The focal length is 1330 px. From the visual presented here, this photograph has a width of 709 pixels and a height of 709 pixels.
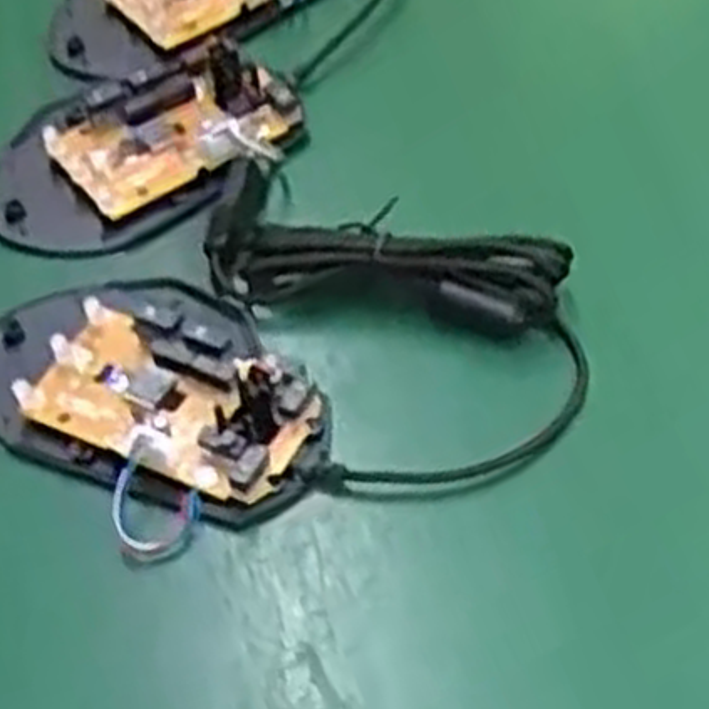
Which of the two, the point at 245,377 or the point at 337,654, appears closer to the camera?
the point at 337,654

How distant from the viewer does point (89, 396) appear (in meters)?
0.39

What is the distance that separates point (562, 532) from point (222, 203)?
0.513ft

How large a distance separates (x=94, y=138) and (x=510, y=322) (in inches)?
6.29

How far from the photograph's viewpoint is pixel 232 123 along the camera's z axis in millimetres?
445

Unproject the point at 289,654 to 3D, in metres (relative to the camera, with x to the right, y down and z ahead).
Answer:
(-0.017, 0.077, 0.337)

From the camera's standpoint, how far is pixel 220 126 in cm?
44.6

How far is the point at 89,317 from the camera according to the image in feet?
1.32

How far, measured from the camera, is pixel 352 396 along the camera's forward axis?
38.9 cm

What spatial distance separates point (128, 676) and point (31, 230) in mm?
160

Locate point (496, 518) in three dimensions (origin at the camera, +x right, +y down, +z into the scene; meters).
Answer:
(0.039, 0.046, 0.365)

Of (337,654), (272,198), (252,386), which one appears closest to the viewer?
(337,654)

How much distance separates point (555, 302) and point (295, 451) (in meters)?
0.09

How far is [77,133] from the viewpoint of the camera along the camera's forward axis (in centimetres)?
46.2

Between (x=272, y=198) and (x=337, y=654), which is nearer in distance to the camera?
(x=337, y=654)

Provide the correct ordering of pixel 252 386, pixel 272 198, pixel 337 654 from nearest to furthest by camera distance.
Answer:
pixel 337 654 < pixel 252 386 < pixel 272 198

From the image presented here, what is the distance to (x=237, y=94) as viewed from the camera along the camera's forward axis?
17.90 inches

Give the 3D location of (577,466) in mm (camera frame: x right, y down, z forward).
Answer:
(63, 32, 378)

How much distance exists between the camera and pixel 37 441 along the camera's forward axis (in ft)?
1.25

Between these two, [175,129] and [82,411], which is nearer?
[82,411]

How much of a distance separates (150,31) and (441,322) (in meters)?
0.17

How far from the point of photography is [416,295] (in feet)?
1.32

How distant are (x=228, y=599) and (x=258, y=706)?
0.104ft
